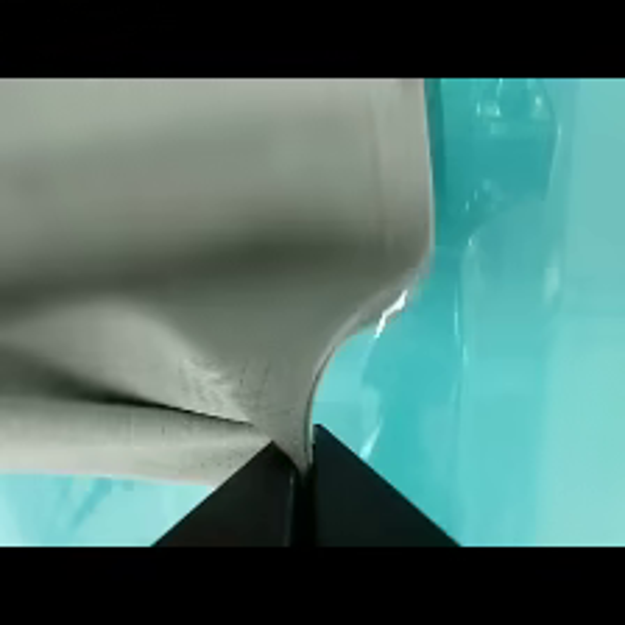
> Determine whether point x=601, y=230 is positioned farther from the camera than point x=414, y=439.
No.
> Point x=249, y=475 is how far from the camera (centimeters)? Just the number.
13.4
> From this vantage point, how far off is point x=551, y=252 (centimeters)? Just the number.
23.9
